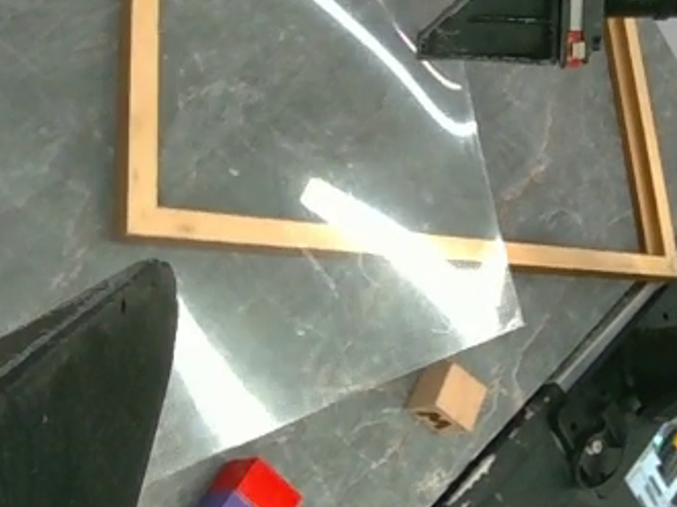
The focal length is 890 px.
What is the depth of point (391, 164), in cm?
57.2
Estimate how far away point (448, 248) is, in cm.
57.9
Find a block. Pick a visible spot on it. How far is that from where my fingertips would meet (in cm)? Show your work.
Where the fingertips would meet: at (428, 273), depth ~ 14.9 cm
Block: at (446, 399), depth ~ 50.9 cm
Forward = object depth - fingertip depth = 50.9 - 14.9 = 36.0 cm
Right of the fingertips ~ 0.6 cm
Down from the fingertips ~ 11.8 cm
Straight-line distance = sqrt(forward**2 + right**2 + down**2) = sqrt(36.0**2 + 0.6**2 + 11.8**2) = 37.9 cm
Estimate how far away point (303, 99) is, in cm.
54.4
